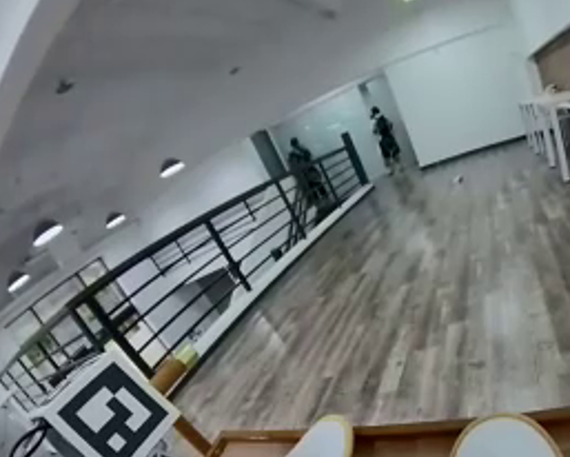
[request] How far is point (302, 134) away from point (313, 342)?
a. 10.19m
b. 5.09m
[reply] b
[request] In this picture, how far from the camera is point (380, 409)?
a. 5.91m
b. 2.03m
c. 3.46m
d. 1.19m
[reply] d
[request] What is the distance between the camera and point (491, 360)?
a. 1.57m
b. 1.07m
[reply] b
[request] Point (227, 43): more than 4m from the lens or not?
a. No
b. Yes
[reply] b
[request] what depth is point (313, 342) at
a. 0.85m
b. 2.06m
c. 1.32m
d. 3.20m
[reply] b
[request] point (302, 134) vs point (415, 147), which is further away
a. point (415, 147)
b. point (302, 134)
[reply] b
